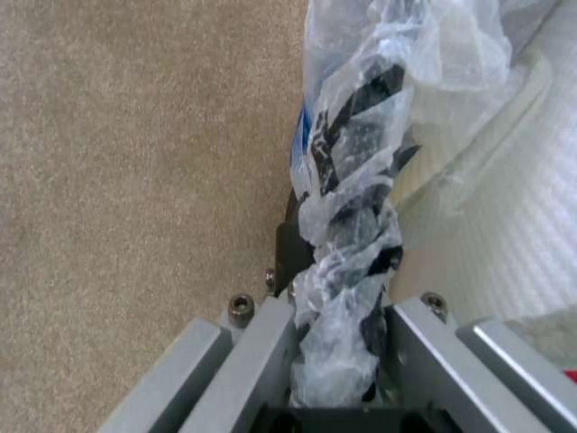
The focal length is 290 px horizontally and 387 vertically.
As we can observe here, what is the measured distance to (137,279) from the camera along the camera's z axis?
1.061ft

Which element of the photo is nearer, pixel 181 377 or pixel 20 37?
pixel 181 377

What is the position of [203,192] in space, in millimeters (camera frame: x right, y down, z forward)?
(-100, -24, 349)

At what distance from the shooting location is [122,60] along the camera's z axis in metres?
0.340

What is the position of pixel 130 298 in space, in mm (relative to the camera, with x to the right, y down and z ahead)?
(-173, 66, 320)

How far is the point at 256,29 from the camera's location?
0.383 metres

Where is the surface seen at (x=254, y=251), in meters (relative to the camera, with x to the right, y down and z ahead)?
(-0.040, 0.029, 0.357)

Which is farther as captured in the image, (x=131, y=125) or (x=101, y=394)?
(x=131, y=125)

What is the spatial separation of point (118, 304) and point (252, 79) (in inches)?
10.00

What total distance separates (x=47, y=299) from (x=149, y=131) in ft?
0.556

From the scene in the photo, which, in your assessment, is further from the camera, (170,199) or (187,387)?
(170,199)

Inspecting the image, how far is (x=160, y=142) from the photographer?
342mm

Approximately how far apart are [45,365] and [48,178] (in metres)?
0.146

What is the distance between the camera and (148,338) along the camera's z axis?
320mm

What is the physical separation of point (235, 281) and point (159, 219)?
0.102 meters

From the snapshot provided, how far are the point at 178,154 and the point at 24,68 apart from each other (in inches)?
6.77

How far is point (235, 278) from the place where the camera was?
0.349 m

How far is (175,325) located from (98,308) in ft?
0.262

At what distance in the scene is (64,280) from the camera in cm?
30.6

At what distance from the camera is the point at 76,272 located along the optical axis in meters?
0.309

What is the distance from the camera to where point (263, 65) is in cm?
38.1
